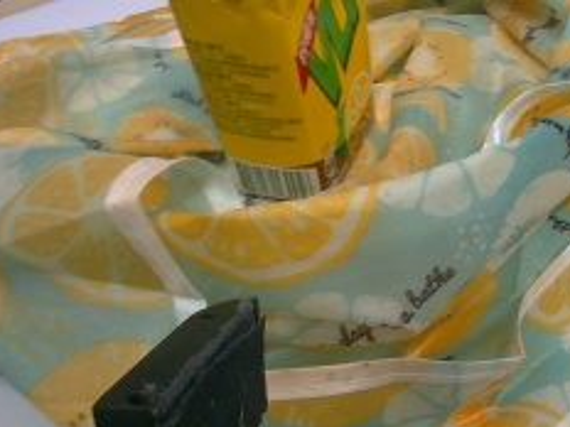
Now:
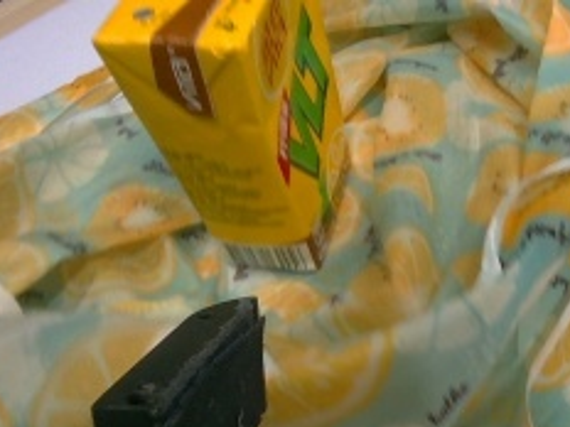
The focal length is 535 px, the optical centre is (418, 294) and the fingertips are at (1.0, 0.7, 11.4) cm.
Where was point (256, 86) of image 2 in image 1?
out of view
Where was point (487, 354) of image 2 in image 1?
[478, 237]
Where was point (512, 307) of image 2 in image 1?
[510, 186]
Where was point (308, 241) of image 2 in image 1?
[318, 168]
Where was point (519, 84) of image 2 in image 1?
[547, 46]
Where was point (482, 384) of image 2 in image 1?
[471, 282]
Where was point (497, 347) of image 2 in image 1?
[490, 235]
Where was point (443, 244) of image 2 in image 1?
[450, 156]
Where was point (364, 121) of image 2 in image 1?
[392, 82]
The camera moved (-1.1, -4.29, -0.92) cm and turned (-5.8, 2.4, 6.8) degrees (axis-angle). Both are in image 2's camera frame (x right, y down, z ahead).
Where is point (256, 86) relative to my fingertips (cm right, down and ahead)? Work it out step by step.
In image 1: out of view, so can't triangulate
Depth ≈ 14.6 cm
Right of the camera = (x - centre x) · depth / focal length = (256 - 418) · 14.6 / 535 = -4.4 cm
Down from the camera = (y - centre y) · depth / focal length = (86 - 294) · 14.6 / 535 = -5.7 cm
From the fingertips = (right, down, depth) - fingertips = (-4.4, -5.7, 14.6) - (1.0, 0.7, 11.4) = (-5.4, -6.4, 3.2) cm
Would the fingertips close on that exact spot? no
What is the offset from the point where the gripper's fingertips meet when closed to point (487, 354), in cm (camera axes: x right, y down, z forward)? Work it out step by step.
In image 1: (478, 237)
Lens distortion: small
Corrected for the turn = (478, 237) rotated by (5.8, -2.4, -6.8) degrees = (446, 176)
Parallax in y = 176 - 354 = -178 px
Pixels from centre = 176 - 294 = -118 px
Depth = (focal length · move down - pixels from centre · move ahead) / parallax = (535 · (-4.29) - (-118) · (-0.92)) / (-178) = (-2295.15 - 108.56) / (-178) = -2403.71 / (-178) = 13.5 cm
Right of the camera = (x - centre x) · depth / focal length = (487 - 418) · 13.5 / 535 = 1.7 cm
Down from the camera = (y - centre y) · depth / focal length = (354 - 294) · 13.5 / 535 = 1.5 cm
From the fingertips = (right, down, depth) - fingertips = (1.7, 1.5, 13.5) - (1.0, 0.7, 11.4) = (0.7, 0.8, 2.1) cm
Would the fingertips close on that exact spot? no
